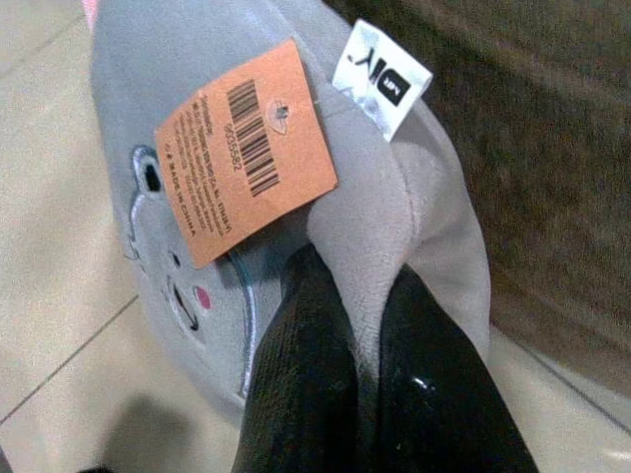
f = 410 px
**Question:** Length of the straight line joining the orange tag seen at (245, 148) and the spot at pixel (121, 16) in millimetres?
**Answer:** ~82 mm

**Question:** Can you tell how far the orange tag seen at (245, 148) is from the camera in millimetres?
**Answer:** ~89 mm

**Question:** Estimate how far from the lens the spot at pixel (75, 394) is. Report lengths in millimetres.
**Answer:** ~442 mm

**Question:** Any idea how far the spot at pixel (358, 297) is from the spot at pixel (208, 427) in millimetres?
**Answer:** ~403 mm

**Question:** Camera distance of the spot at pixel (358, 297) in millimetres?
**Answer:** ~70 mm

**Question:** Is the spot at pixel (208, 427) nearer to the camera than the spot at pixel (90, 271), or the other way round?
**Answer:** The spot at pixel (208, 427)

**Question:** whether the spot at pixel (74, 415) is farther from the viewer than the spot at pixel (121, 16)
**Answer:** Yes

**Question:** the depth at the spot at pixel (326, 49) in millimetres?
**Answer:** ~90 mm

